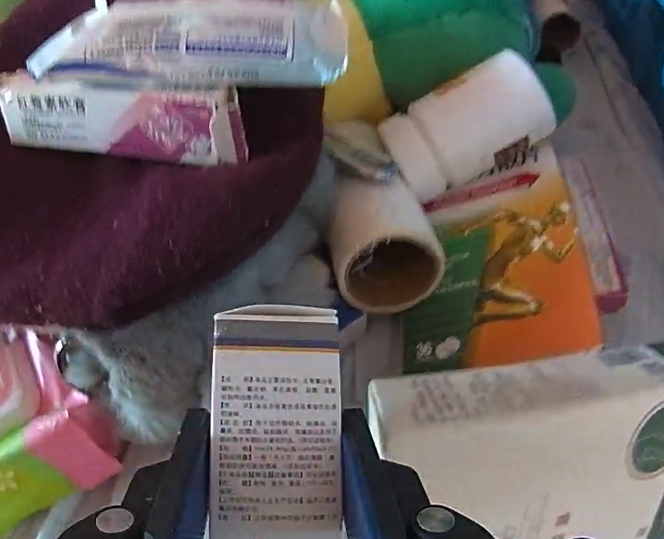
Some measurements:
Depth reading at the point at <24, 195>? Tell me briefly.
About 6.9 inches.
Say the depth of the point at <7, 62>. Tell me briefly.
Roughly 7.4 inches from the viewpoint.
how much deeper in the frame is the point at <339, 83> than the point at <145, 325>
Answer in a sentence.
The point at <339, 83> is 3.3 inches farther back.
